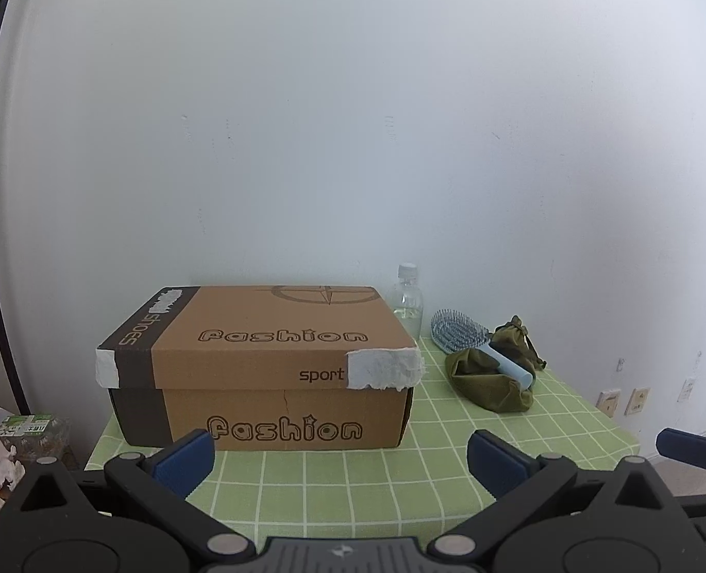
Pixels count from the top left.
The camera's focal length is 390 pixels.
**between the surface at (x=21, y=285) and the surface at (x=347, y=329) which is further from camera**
surface at (x=21, y=285)

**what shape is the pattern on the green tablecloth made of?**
squares in a grid

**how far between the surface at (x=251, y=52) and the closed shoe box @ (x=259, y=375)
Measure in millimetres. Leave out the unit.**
484

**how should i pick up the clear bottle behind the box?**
reach over the box and grip it gently, keeping it upright

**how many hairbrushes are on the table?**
there's one hairbrush on the table.

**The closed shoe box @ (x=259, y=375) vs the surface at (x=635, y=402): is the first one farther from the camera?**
no

